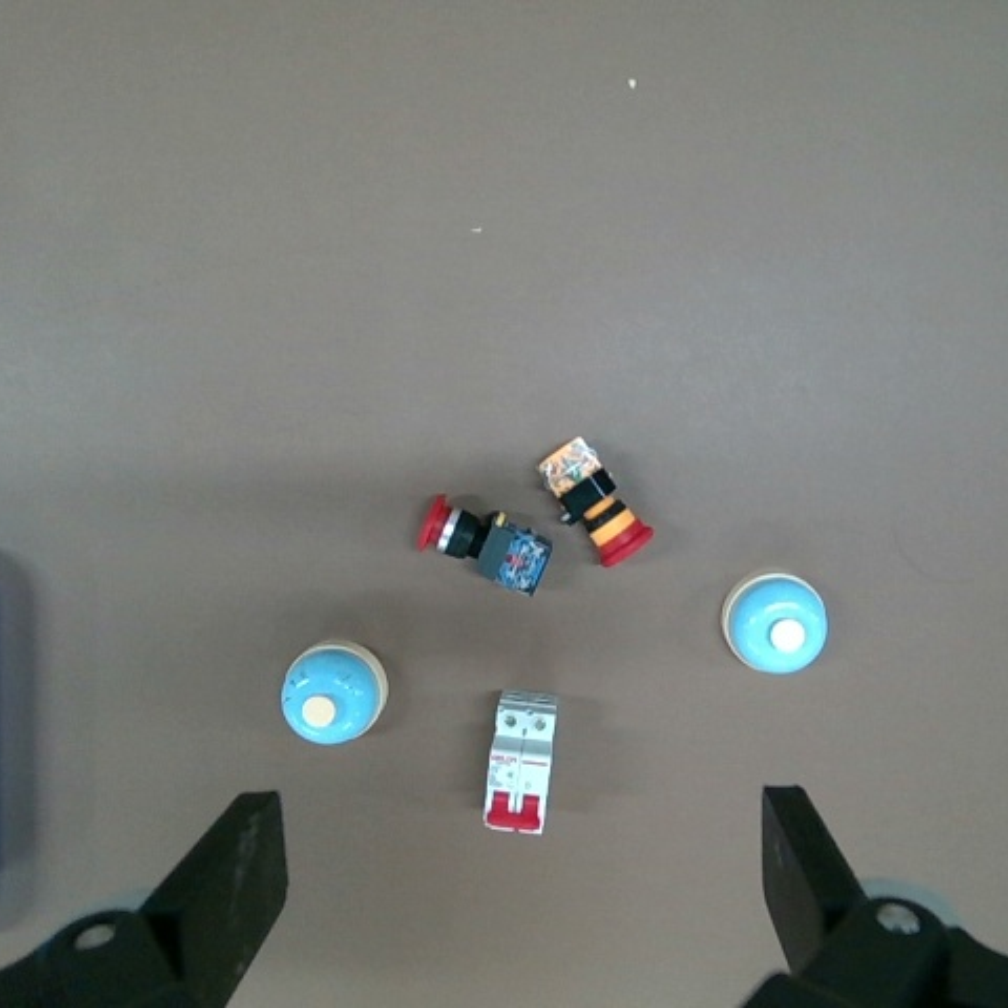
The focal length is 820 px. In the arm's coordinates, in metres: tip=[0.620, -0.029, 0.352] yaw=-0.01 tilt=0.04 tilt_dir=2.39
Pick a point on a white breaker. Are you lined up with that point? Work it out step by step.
White breaker: pixel (526, 715)
Going straight down, the gripper lands at: (570, 551)
Error right in the image ≈ -0.027 m
Error up in the image ≈ -0.093 m
Image right, in the arm's axes = (cos(yaw), sin(yaw)) = (cos(-0.01), sin(-0.01)) = (1.000, -0.010)
Image up, in the arm's axes = (-sin(yaw), cos(yaw)) = (0.010, 1.000)
Move = error right × image right + error up × image up = -0.027 × (1.000, -0.010) + (-0.093) × (0.010, 1.000) = (-0.028, -0.093) m
Target = tip + move = (0.620, -0.029) + (-0.028, -0.093) = (0.592, -0.122) m
Distance to move = √((-0.028)² + (-0.093)²) = 0.097 m
Lined up (within 0.02 m)? 0.097 ≥ 0.02, so no
